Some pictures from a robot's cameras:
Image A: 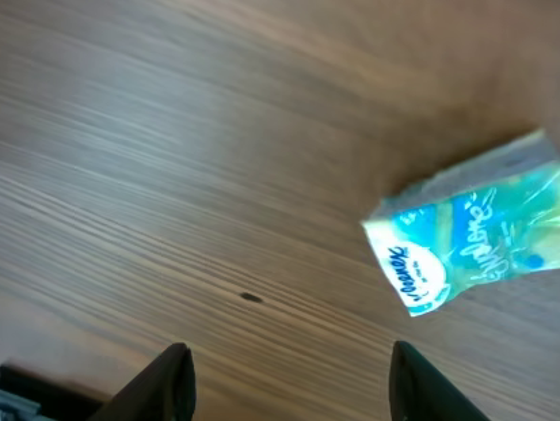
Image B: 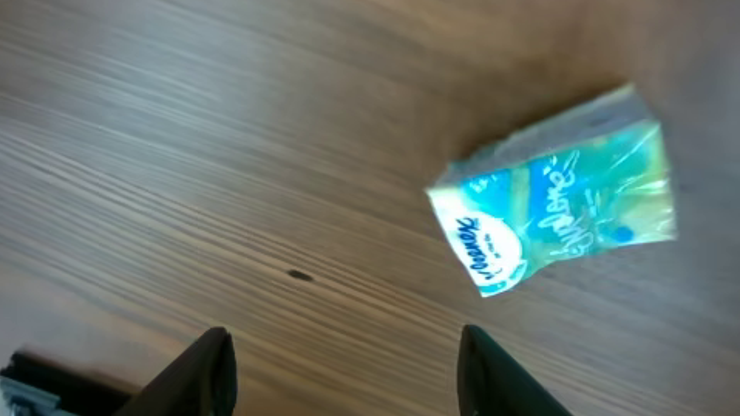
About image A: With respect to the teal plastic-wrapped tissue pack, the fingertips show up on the left side of the frame.
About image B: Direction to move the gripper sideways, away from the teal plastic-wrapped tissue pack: left.
